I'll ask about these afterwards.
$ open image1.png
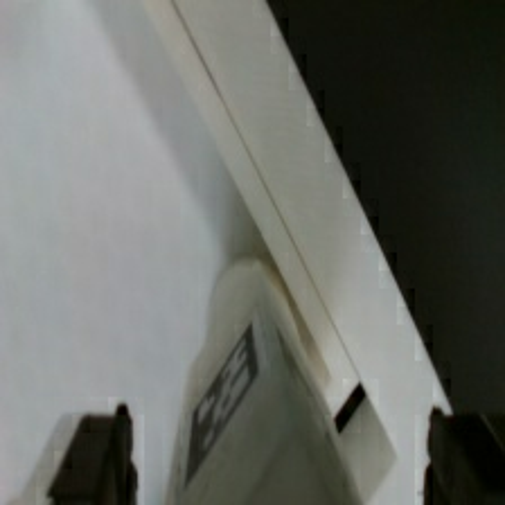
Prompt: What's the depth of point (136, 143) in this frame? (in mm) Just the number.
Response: 130

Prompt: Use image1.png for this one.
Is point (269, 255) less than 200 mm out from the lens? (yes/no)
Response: yes

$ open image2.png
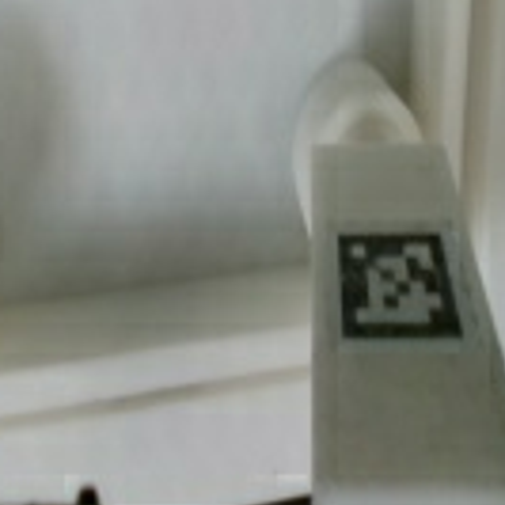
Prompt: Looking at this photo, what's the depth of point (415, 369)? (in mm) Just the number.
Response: 93

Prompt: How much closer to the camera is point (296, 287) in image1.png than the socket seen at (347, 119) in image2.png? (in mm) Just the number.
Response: 33

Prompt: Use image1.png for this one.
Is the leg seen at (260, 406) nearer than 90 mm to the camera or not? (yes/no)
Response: yes

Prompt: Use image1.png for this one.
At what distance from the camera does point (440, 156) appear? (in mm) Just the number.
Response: 142

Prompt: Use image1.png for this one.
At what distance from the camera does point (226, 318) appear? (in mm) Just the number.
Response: 117

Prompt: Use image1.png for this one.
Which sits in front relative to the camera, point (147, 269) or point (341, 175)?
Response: point (341, 175)

